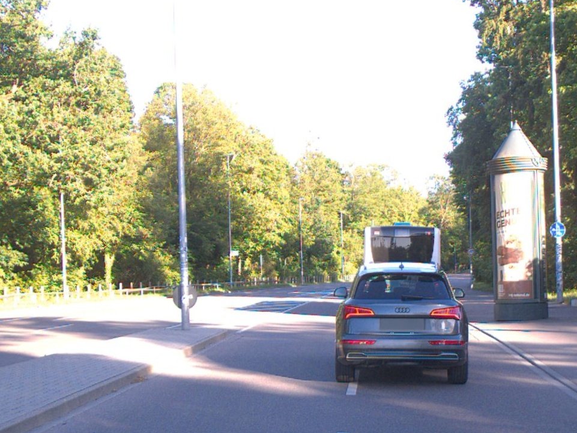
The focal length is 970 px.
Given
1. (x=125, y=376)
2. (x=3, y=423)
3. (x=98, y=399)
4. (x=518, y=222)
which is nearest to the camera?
(x=3, y=423)

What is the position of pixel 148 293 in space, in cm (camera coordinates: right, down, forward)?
(-1107, 580, 7699)

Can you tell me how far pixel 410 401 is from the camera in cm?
1198

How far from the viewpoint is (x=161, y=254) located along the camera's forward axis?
80385mm

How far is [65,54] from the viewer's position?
6094 centimetres

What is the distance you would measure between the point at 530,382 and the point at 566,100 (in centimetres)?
2997

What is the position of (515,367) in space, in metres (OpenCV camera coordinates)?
(3.76, 2.39, 15.82)

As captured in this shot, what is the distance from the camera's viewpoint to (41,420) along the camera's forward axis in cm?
975

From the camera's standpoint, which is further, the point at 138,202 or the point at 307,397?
the point at 138,202

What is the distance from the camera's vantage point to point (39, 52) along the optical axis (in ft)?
183

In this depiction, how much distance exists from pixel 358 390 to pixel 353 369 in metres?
0.53

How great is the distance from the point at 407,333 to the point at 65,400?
172 inches

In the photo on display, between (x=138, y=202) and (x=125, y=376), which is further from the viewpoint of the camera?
(x=138, y=202)

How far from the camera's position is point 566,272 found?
149 ft

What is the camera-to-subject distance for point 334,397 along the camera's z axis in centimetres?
1228

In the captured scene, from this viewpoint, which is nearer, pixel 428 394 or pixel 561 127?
pixel 428 394

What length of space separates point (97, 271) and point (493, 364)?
208ft

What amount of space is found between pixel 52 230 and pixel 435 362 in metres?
50.5

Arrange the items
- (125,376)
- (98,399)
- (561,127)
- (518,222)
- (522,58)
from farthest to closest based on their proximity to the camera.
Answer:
(522,58) > (561,127) > (518,222) > (125,376) > (98,399)

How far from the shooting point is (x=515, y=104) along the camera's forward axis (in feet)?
165

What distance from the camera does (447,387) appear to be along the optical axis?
43.8 feet

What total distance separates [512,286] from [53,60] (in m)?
36.4

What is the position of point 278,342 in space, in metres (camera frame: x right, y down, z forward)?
(-0.22, 2.74, 22.05)
